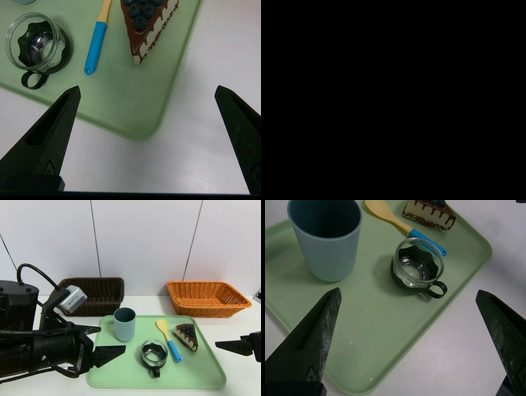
* **larger camera distance pixel (304, 223) or the blue cup at pixel (325, 245):** Pixel (304, 223).
* **farther object (pixel (525, 269) | pixel (311, 209)):** Pixel (525, 269).
* **pixel (449, 350) depth (from camera):** 28 cm.
* **pixel (305, 246) depth value:** 19 cm.
* **pixel (321, 354) distance to camera:** 9 cm.
* **camera range to pixel (387, 324):** 26 cm.
